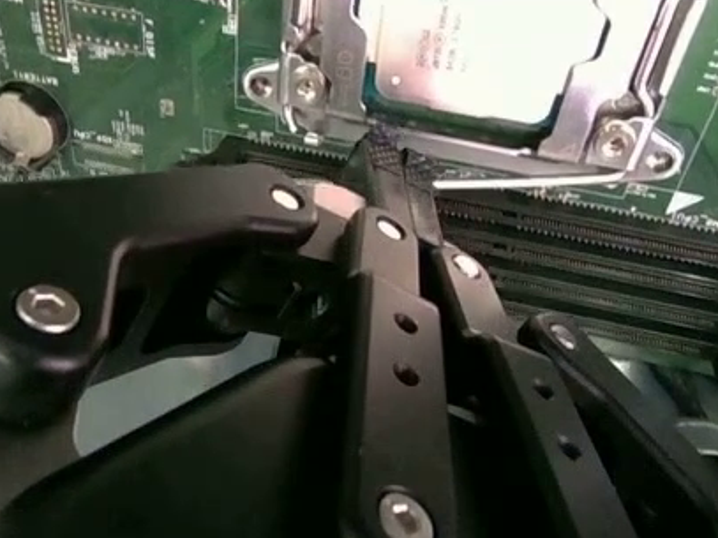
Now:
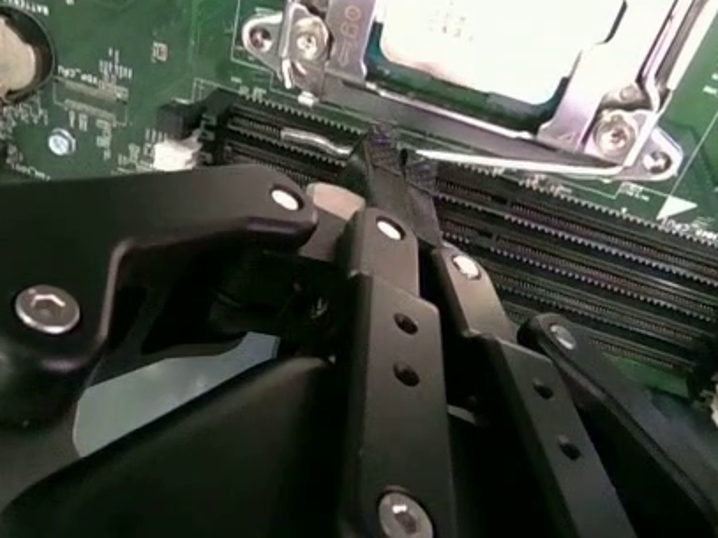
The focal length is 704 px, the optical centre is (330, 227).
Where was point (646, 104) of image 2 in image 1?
[641, 112]
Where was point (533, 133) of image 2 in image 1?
[534, 149]
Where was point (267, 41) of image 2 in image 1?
[267, 87]
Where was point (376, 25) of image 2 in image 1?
[370, 65]
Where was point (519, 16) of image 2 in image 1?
[506, 44]
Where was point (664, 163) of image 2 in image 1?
[666, 161]
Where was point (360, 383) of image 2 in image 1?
on the gripper
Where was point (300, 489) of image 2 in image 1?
on the gripper
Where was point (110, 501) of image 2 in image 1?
on the gripper
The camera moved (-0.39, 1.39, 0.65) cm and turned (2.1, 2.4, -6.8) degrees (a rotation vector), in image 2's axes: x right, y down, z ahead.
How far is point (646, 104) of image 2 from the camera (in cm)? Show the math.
Match in image 1: (641, 112)
Lens distortion: small
Without the rotation = (641, 112) rotated by (-2.1, -2.4, 6.8) degrees = (615, 175)
Parallax in y = 175 - 104 = 71 px
Pixels from centre = 175 - 227 = -52 px
Depth = (focal length · move down - pixels from centre · move ahead) / parallax = (704 · 1.39 - (-52) · 0.65) / 71 = (978.56 - (-33.8)) / 71 = 1012.36 / 71 = 14.3 cm
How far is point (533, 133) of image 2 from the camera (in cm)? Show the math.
Match in image 1: (534, 149)
Lens distortion: small
Without the rotation = (534, 149) rotated by (-2.1, -2.4, 6.8) degrees = (508, 198)
Parallax in y = 198 - 133 = 65 px
Pixels from centre = 198 - 227 = -29 px
Depth = (focal length · move down - pixels from centre · move ahead) / parallax = (704 · 1.39 - (-29) · 0.65) / 65 = (978.56 - (-18.85)) / 65 = 997.41 / 65 = 15.3 cm
